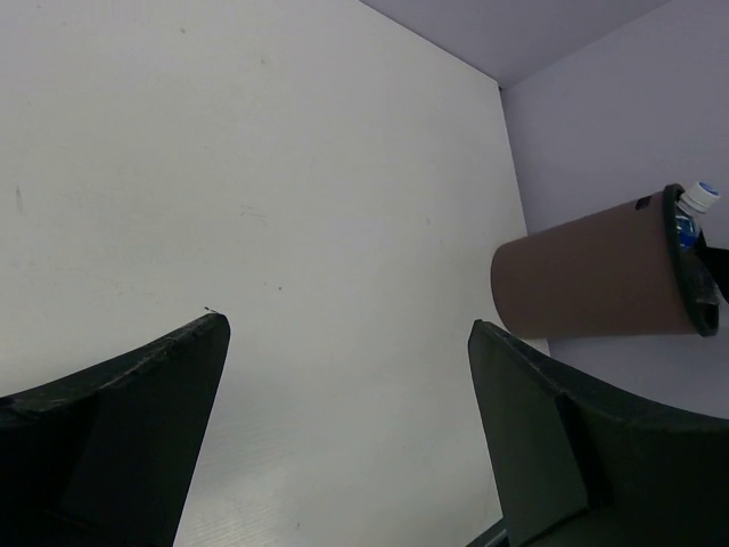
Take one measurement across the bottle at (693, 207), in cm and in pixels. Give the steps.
Actual size ≈ 6.4 cm
Edge pixels: (679, 236), (706, 184)
Size in the image = √((706 − 679)² + (236 − 184)²) = 59 px
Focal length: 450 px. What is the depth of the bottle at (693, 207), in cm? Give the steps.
Depth = focal length × actual size / size in the image = 450 × 6.4 / 59 = 48.8 cm
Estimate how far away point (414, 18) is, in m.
0.641
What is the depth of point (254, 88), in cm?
43.7
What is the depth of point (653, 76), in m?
0.692
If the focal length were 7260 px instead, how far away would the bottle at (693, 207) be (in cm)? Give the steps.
Depth = focal length × actual size / size in the image = 7260 × 6.4 / 59 = 787.5 cm
